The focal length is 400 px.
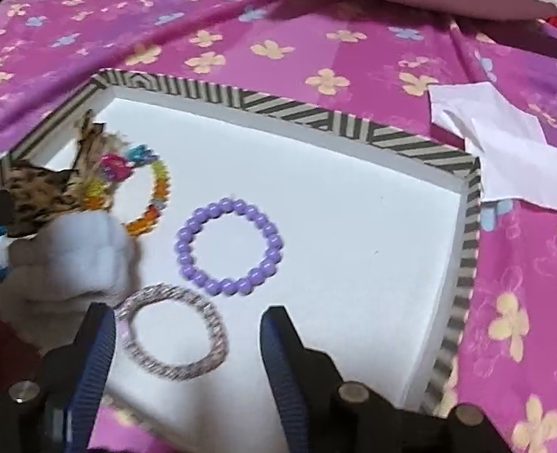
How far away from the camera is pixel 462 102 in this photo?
1.014 ft

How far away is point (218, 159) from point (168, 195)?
0.048 metres

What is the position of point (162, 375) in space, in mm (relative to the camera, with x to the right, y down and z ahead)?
(-58, 79, 195)

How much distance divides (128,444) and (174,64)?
1.190 feet

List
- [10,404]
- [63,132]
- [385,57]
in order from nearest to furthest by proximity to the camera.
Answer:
[10,404] → [63,132] → [385,57]

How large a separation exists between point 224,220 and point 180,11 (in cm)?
38.4

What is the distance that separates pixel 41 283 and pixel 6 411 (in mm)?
160

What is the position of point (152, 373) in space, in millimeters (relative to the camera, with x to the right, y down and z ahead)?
(-64, 79, 196)

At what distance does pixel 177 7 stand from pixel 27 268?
45.2 centimetres

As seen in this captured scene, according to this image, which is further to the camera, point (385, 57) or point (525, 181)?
point (385, 57)

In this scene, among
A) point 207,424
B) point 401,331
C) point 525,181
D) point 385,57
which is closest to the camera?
point 207,424

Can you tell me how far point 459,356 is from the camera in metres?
0.200

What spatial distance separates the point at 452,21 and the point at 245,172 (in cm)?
35.3

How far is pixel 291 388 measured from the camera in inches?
3.57

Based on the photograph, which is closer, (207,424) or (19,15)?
(207,424)

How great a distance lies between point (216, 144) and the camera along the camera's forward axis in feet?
1.001

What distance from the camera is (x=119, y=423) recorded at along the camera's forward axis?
181 millimetres

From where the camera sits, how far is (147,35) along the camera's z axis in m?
0.399

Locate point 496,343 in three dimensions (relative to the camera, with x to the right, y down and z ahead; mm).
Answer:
(129, 66, 200)

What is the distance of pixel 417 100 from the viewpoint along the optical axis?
0.345 m

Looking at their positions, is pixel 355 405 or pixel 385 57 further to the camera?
pixel 385 57

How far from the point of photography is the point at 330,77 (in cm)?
36.6

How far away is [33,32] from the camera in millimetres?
494
